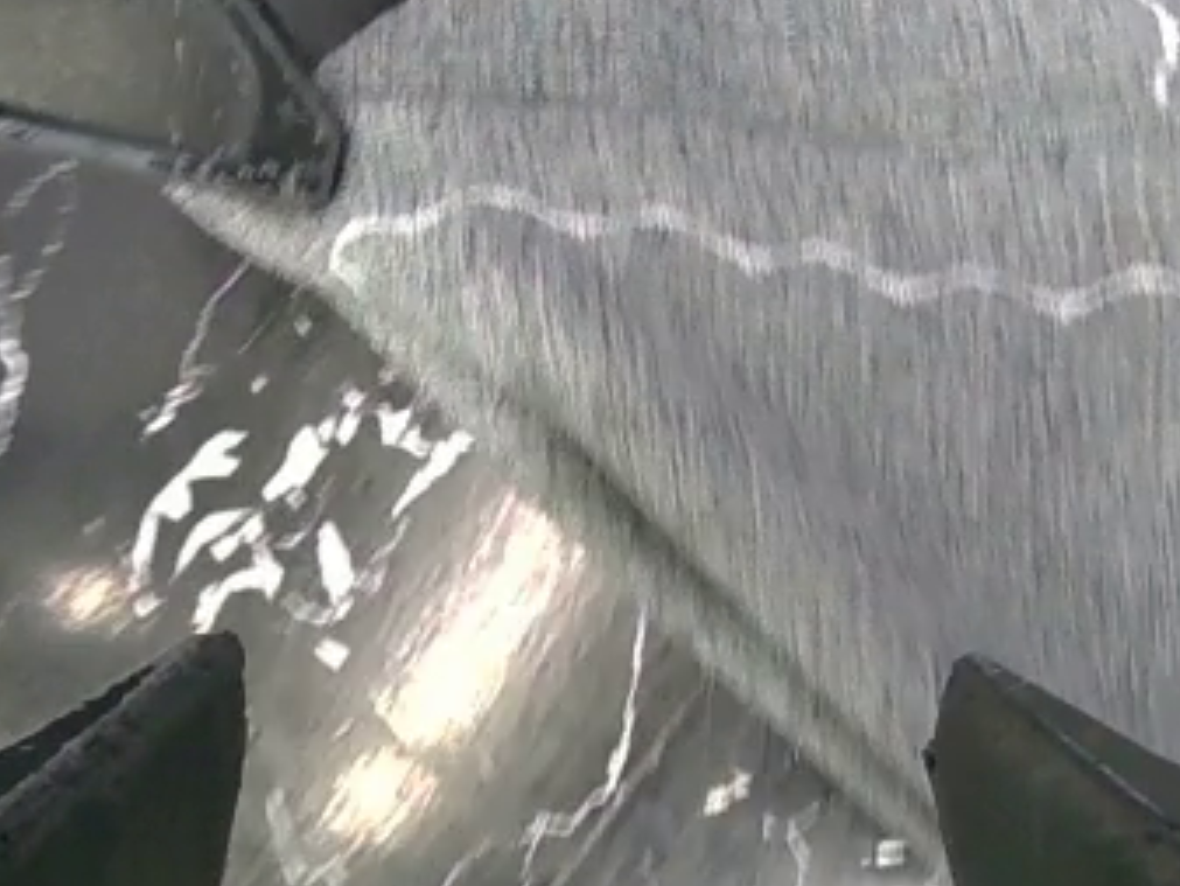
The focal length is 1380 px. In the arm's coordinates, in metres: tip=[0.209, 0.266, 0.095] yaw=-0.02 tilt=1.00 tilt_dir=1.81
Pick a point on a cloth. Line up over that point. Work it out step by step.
Cloth: at (1052, 194)
Spot straight below the gripper: (750, 663)
Gap right in the picture ~ 0.048 m
Gap up in the picture ~ 0.071 m
Picture right, in the arm's axes = (cos(yaw), sin(yaw)) = (cos(-0.02), sin(-0.02)) = (1.000, -0.020)
Picture up, in the arm's axes = (-sin(yaw), cos(yaw)) = (0.020, 1.000)
Move = gap right * picture right + gap up * picture up = 0.048 * (1.000, -0.020) + 0.071 * (0.020, 1.000) = (0.049, 0.070) m
New position = tip + move = (0.209, 0.266) + (0.049, 0.070) = (0.258, 0.336) m
Distance to move = sqrt(0.049**2 + 0.070**2) = 0.085 m
Lined up before moving (within 0.02 m)? 0.085 >= 0.02, so no
